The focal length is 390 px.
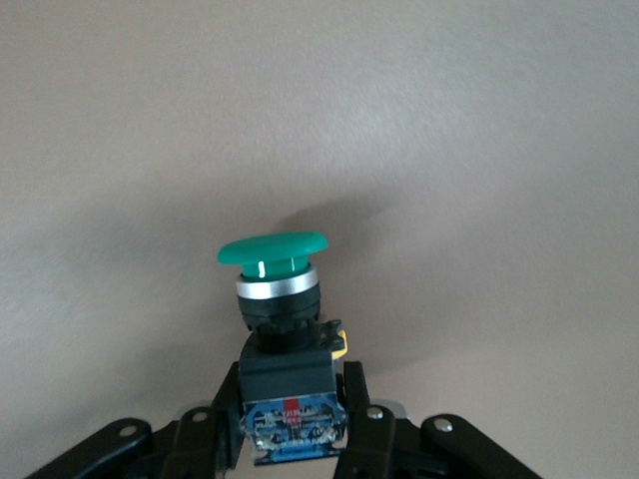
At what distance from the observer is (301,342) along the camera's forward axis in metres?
0.139

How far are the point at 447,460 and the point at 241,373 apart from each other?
0.072 meters

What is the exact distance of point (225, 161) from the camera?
16.3 cm

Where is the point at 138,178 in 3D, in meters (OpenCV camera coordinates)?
(-0.078, -0.027, 0.164)

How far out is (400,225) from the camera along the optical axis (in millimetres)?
168

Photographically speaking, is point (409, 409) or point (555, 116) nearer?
point (555, 116)

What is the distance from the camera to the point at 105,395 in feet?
0.592

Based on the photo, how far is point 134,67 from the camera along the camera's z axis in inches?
6.14

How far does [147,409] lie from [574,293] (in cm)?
20.6

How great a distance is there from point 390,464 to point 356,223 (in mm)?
99

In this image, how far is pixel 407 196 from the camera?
166mm

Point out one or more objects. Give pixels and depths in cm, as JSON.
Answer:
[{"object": "button", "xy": [272, 262], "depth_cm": 13.6}]

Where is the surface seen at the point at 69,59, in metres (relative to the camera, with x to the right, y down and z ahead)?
(-0.102, -0.074, 0.155)

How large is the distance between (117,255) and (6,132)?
2.64 inches

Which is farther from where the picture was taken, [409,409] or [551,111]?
[409,409]

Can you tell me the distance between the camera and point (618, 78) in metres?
0.159

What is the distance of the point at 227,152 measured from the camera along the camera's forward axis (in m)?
0.162

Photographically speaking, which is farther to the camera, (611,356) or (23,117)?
(611,356)
